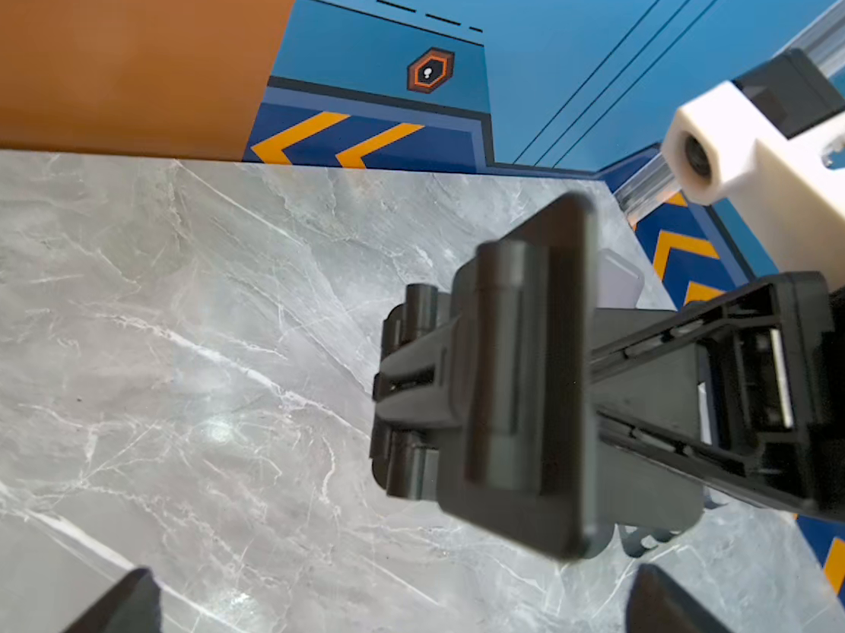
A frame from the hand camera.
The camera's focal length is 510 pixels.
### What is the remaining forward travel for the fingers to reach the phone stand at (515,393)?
Roughly 0.021m.

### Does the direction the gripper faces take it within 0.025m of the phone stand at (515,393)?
No.

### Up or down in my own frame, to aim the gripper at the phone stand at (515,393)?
Up.

